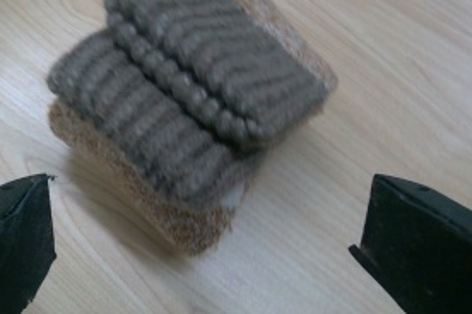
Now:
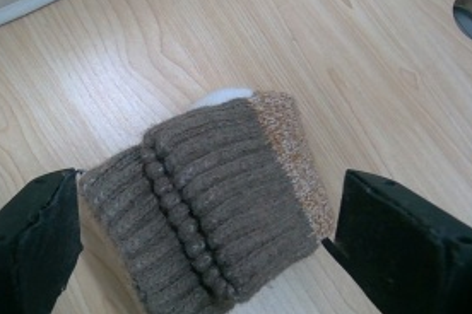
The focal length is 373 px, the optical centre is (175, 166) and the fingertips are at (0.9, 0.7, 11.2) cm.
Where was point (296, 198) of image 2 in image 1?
[289, 55]
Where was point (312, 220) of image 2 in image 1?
[312, 70]
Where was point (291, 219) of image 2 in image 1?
[291, 69]
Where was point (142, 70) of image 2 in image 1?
[90, 12]
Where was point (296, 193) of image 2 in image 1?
[287, 50]
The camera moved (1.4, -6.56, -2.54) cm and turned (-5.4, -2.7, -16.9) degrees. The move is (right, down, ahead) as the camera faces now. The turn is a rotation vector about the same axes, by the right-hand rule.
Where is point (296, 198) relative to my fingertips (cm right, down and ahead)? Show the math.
Match in image 1: (289, 55)
Lens distortion: small
Corrected for the turn = (289, 55) rotated by (5.4, 2.7, 16.9) degrees = (346, 57)
Parallax in y = 57 − 198 = -141 px
Pixels from centre = 57 − 166 = -109 px
Depth = (focal length × move down − pixels from centre × move ahead) / parallax = (373 × (-6.56) − (-109) × (-2.54)) / (-141) = (-2446.88 − 276.86) / (-141) = -2723.74 / (-141) = 19.3 cm
Right of the camera = (x − centre x) × depth / focal length = (296 − 175) × 19.3 / 373 = 6.3 cm
Down from the camera = (y − centre y) × depth / focal length = (198 − 166) × 19.3 / 373 = 1.7 cm
Offset = (right, down, depth) − fingertips = (6.3, 1.7, 19.3) − (0.9, 0.7, 11.2) = (5.4, 1.0, 8.1) cm
Between the fingers? no
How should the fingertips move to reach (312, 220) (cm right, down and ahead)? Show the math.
Match in image 1: (312, 70)
Lens distortion: small
Corrected for the turn = (312, 70) rotated by (5.4, 2.7, 16.9) degrees = (364, 79)
Parallax in y = 79 − 220 = -141 px
Pixels from centre = 79 − 166 = -87 px
Depth = (focal length × move down − pixels from centre × move ahead) / parallax = (373 × (-6.56) − (-87) × (-2.54)) / (-141) = (-2446.88 − 220.98) / (-141) = -2667.86 / (-141) = 18.9 cm
Right of the camera = (x − centre x) × depth / focal length = (312 − 175) × 18.9 / 373 = 6.9 cm
Down from the camera = (y − centre y) × depth / focal length = (220 − 166) × 18.9 / 373 = 2.7 cm
Offset = (right, down, depth) − fingertips = (6.9, 2.7, 18.9) − (0.9, 0.7, 11.2) = (6.0, 2.0, 7.7) cm
Between the fingers? no
